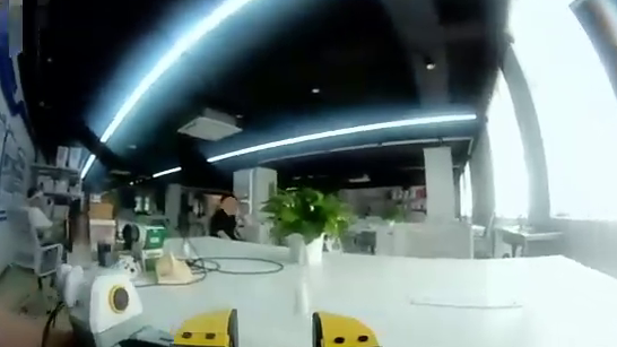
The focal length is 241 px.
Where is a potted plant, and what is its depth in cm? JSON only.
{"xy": [307, 214], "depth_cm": 90.2}
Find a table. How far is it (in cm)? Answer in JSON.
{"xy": [455, 338], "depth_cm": 27.2}
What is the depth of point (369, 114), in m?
3.412
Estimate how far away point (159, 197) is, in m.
5.234
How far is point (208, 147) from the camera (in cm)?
476.9
